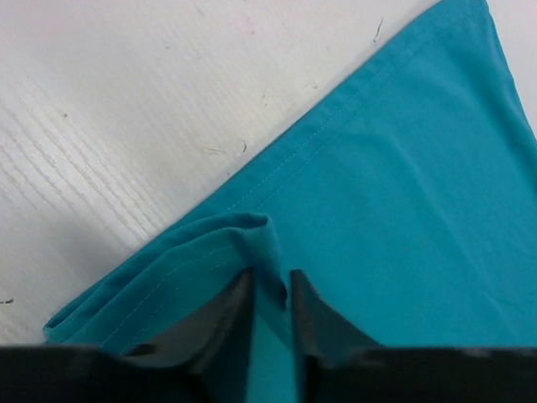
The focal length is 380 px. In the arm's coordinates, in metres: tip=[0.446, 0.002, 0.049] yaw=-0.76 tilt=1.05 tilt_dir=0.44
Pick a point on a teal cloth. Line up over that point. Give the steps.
Teal cloth: pixel (409, 194)
Where the gripper would land: (240, 272)
Error right in the picture ~ 0.107 m
Error up in the picture ~ 0.045 m
Picture right, in the arm's axes = (cos(yaw), sin(yaw)) = (cos(-0.76), sin(-0.76)) = (0.725, -0.689)
Picture up, in the arm's axes = (-sin(yaw), cos(yaw)) = (0.689, 0.725)
Move = error right * picture right + error up * picture up = 0.107 * (0.725, -0.689) + 0.045 * (0.689, 0.725) = (0.109, -0.041) m
Goal = tip + move = (0.446, 0.002) + (0.109, -0.041) = (0.555, -0.039) m
Length of the move = sqrt(0.109**2 + (-0.041)**2) = 0.116 m
Lined up to begin with (within 0.02 m)? 0.116 >= 0.02, so no
